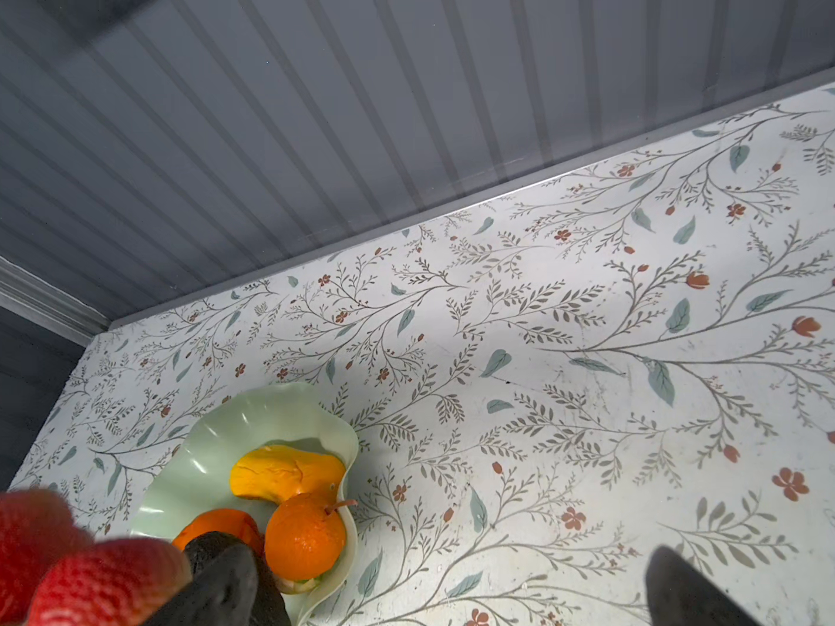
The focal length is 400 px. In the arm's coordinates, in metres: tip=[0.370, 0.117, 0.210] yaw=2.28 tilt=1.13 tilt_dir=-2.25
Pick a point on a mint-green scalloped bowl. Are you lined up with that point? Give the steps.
Mint-green scalloped bowl: pixel (273, 414)
Spot straight below the gripper: (569, 619)
Error right in the image ≈ -0.233 m
Error up in the image ≈ 0.152 m
Image right, in the arm's axes = (cos(yaw), sin(yaw)) = (cos(2.28), sin(2.28)) = (-0.651, 0.759)
Image up, in the arm's axes = (-sin(yaw), cos(yaw)) = (-0.759, -0.651)
Move = error right × image right + error up × image up = -0.233 × (-0.651, 0.759) + 0.152 × (-0.759, -0.651) = (0.036, -0.276) m
Goal = tip + move = (0.370, 0.117) + (0.036, -0.276) = (0.406, -0.159) m
Length of the move = √(0.036² + (-0.276)²) = 0.278 m
Lined up (within 0.02 m)? 0.278 ≥ 0.02, so no
